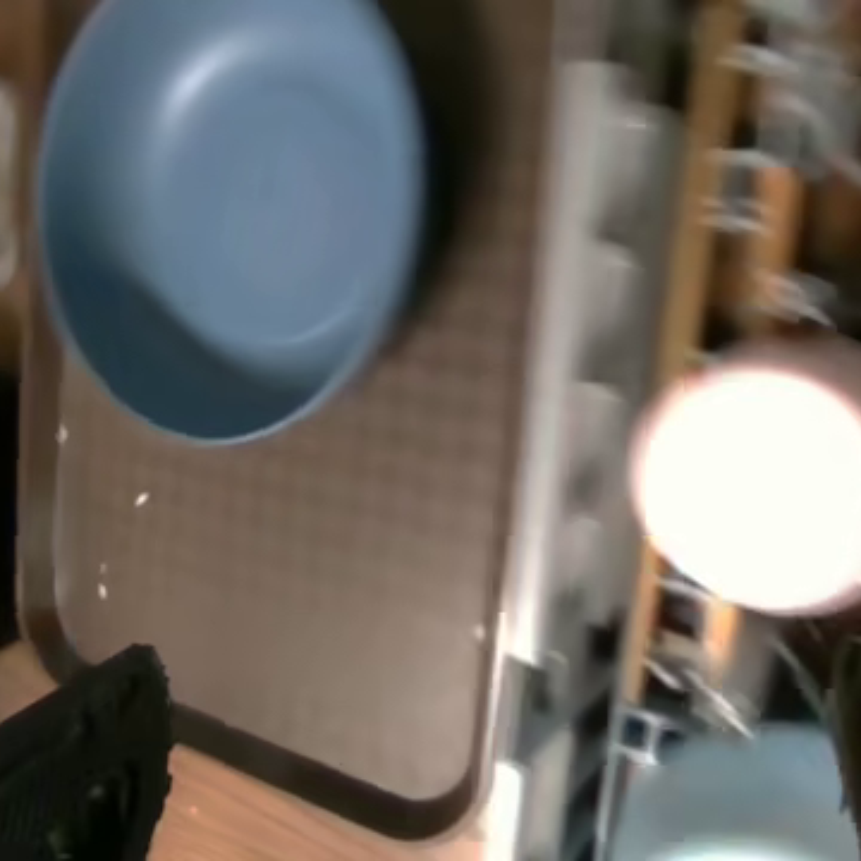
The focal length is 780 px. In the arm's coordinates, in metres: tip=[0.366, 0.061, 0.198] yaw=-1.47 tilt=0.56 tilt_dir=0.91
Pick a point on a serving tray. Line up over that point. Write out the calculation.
Serving tray: pixel (302, 596)
Spot straight below the gripper: (660, 552)
Error right in the picture ≈ -0.192 m
Error up in the picture ≈ -0.061 m
Picture right, in the arm's axes = (cos(yaw), sin(yaw)) = (cos(-1.47), sin(-1.47)) = (0.101, -0.995)
Picture up, in the arm's axes = (-sin(yaw), cos(yaw)) = (0.995, 0.101)
Move = error right · picture right + error up · picture up = -0.192 · (0.101, -0.995) + (-0.061) · (0.995, 0.101) = (-0.080, 0.185) m
Goal = tip + move = (0.366, 0.061) + (-0.080, 0.185) = (0.286, 0.246) m
Distance to move = √((-0.080)² + 0.185²) = 0.202 m
Lined up before the move (within 0.02 m)? 0.202 ≥ 0.02, so no
